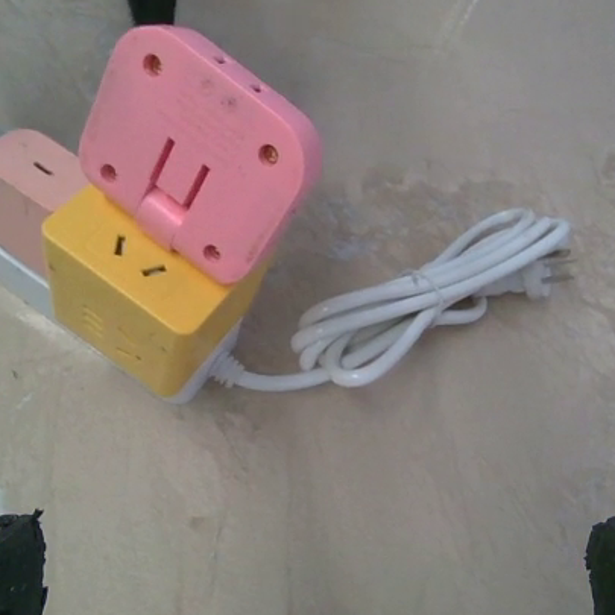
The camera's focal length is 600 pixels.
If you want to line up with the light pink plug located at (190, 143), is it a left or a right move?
left

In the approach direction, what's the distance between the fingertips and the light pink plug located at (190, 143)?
10.3 cm

